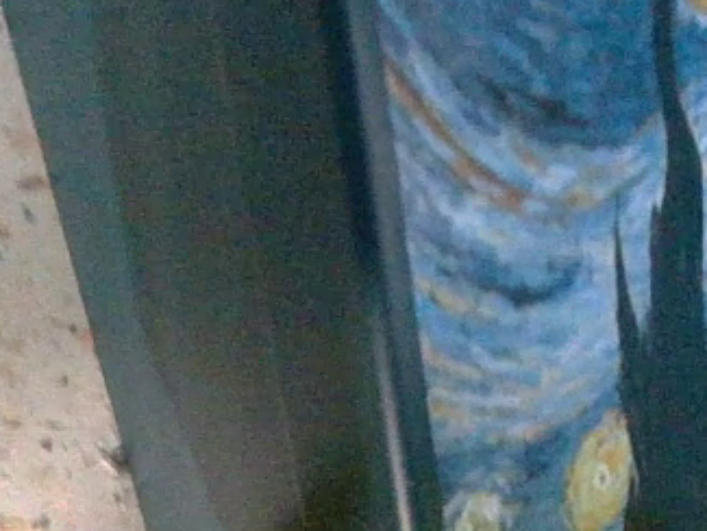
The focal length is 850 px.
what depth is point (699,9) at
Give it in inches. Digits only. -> 2.9
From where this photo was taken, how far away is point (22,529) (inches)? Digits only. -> 4.8
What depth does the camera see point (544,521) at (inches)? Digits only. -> 2.9
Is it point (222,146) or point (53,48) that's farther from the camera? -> point (53,48)
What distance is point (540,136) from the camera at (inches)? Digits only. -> 2.6
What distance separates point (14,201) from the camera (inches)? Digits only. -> 4.5
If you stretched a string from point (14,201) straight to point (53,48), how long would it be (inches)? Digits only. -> 1.0
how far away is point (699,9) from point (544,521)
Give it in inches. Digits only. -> 1.9
